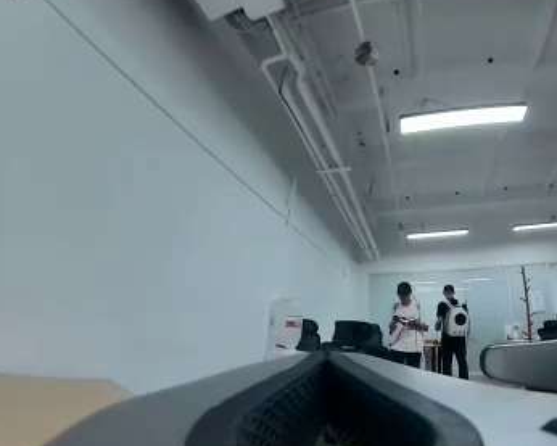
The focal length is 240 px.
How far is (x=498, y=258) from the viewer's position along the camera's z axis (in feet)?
12.14

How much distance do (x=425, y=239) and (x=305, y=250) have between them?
324.2 centimetres

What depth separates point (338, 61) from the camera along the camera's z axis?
7.553ft

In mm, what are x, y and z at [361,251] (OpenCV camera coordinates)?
(1818, 641, 5138)

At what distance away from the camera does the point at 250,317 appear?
1855 mm

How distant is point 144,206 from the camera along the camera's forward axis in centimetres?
120.8

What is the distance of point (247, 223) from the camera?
6.489 feet

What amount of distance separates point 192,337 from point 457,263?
497.0 cm

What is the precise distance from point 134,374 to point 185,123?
141.3 centimetres

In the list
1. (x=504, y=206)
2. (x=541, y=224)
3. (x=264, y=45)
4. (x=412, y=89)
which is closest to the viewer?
(x=264, y=45)

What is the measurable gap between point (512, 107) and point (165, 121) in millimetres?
2608

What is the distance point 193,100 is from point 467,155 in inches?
152.43

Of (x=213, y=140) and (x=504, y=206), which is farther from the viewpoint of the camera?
(x=504, y=206)

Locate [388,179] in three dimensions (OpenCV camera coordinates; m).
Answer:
(1.985, -0.821, 4.119)

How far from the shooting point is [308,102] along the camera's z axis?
185.3 centimetres

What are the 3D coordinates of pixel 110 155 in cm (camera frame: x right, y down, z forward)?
(-79.3, -31.6, 105.6)

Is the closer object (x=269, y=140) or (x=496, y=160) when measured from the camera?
(x=269, y=140)

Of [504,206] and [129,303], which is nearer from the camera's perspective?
[129,303]

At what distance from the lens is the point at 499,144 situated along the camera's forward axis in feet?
8.84

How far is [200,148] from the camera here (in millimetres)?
1591

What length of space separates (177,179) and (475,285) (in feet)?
17.23

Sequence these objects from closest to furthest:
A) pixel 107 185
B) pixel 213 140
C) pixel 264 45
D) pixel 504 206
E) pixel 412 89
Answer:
1. pixel 107 185
2. pixel 213 140
3. pixel 264 45
4. pixel 412 89
5. pixel 504 206

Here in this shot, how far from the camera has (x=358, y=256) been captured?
5148 mm
